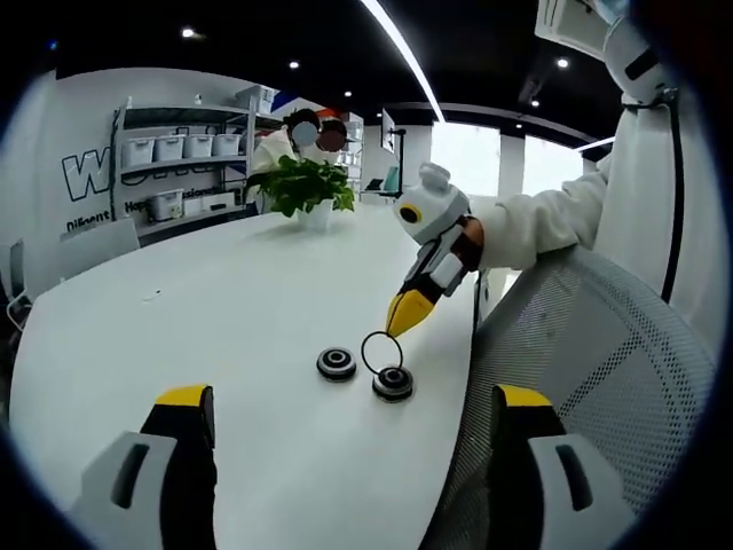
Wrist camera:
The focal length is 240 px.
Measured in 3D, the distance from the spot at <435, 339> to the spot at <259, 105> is 305.5 cm.
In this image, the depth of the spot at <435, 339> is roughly 32.6 cm.
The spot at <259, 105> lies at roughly 210.3 cm from the camera.
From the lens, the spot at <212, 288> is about 43.5 cm away.
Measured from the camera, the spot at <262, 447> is 16.2 cm away.
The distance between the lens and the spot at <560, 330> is 18.4 cm.
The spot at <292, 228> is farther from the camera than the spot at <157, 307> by 62.0 cm.
